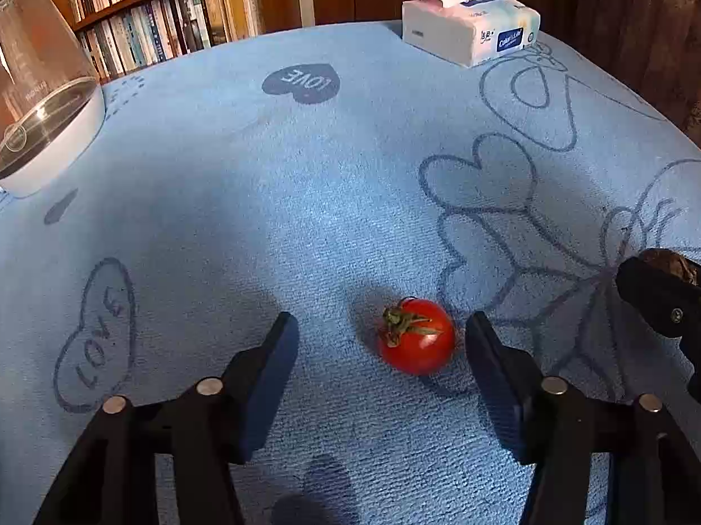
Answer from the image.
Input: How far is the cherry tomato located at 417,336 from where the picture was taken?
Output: 10.5 cm.
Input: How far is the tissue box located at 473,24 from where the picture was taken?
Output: 24.9 cm.
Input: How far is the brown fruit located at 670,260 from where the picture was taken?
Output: 10.9 cm.
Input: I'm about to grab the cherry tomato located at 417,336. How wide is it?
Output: 2.6 cm.
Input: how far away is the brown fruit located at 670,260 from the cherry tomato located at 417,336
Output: 11.4 cm.
